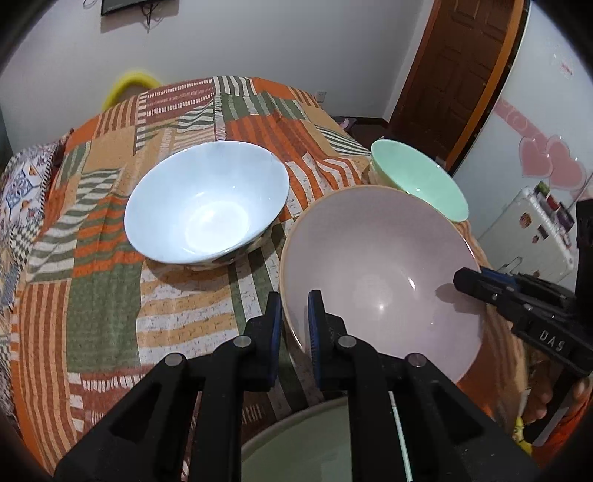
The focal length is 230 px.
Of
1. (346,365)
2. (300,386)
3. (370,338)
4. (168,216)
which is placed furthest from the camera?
(168,216)

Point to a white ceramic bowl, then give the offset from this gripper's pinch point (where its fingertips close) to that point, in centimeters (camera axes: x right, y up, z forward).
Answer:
(207, 207), offset (-9.0, 6.7, 8.5)

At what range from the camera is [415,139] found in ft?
5.703

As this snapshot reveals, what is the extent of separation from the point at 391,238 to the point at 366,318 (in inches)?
2.85

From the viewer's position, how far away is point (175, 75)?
85.3 cm

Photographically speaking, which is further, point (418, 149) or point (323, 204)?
point (418, 149)

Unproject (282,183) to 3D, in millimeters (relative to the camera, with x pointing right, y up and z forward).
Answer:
(-12, 45, 178)

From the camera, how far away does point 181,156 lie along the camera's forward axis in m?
0.200

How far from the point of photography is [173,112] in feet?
1.311

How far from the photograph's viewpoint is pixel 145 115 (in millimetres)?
384

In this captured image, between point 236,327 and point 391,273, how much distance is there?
134 mm

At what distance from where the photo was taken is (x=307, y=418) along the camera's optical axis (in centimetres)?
10.2

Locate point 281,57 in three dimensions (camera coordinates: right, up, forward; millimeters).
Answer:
(-101, 1130, 1078)

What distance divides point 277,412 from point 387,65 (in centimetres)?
224.3

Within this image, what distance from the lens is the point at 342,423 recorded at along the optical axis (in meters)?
0.103

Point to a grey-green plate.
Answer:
[296,444]

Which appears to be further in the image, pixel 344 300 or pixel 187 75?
pixel 187 75

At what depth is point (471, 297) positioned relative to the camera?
137mm

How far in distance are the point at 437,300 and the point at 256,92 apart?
0.550m
